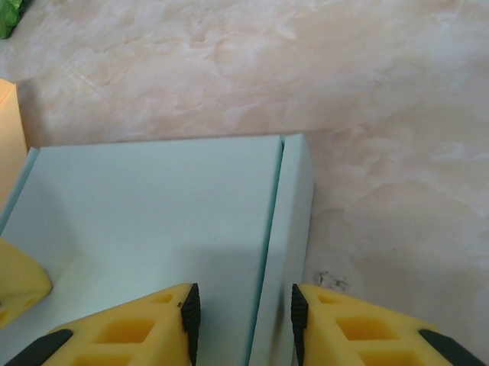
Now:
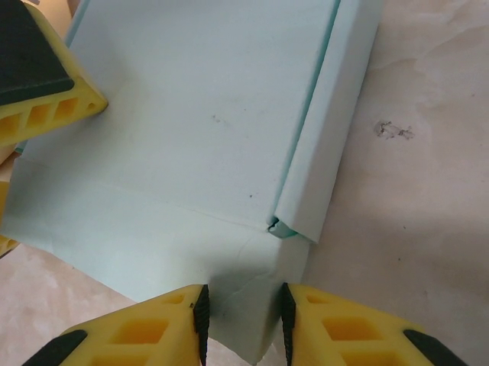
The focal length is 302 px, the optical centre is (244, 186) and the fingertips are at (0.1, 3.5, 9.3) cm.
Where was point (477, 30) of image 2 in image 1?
[390, 186]
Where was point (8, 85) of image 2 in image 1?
out of view
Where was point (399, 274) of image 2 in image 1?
out of view
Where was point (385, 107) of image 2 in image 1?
[322, 256]
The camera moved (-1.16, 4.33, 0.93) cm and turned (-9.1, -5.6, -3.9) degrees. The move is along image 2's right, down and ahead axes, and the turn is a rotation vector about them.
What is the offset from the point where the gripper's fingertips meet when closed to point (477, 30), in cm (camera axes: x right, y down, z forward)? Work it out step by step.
In image 1: (390, 186)
Lens distortion: small
Corrected for the turn = (390, 186) rotated by (9.1, 5.6, 3.9) degrees = (431, 148)
Shift in y = 148 − 30 = 118 px
Pixels from centre = 148 − 186 = -38 px
Depth = (focal length × move down − pixels from centre × move ahead) ÷ shift = (302 × 4.33 − (-38) × 0.93) ÷ 118 = (1307.66 − (-35.34)) ÷ 118 = 1343 ÷ 118 = 11.4 cm
Right of the camera ≈ 8.9 cm
Down from the camera ≈ -6.0 cm
Offset = (right, down, depth) − fingertips = (8.9, -6.0, 11.4) − (0.1, 3.5, 9.3) = (8.8, -9.5, 2.1) cm
Between the fingers? no
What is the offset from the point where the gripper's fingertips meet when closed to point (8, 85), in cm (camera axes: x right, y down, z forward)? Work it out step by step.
In image 1: out of view, so can't triangulate
Depth ≈ 7.8 cm
Right of the camera = (x − centre x) × depth ÷ focal length = (8 − 244) × 7.8 ÷ 302 = -6.1 cm
Down from the camera = (y − centre y) × depth ÷ focal length = (85 − 186) × 7.8 ÷ 302 = -2.6 cm
Offset = (right, down, depth) − fingertips = (-6.1, -2.6, 7.8) − (0.1, 3.5, 9.3) = (-6.2, -6.1, -1.5) cm
Between the fingers? no
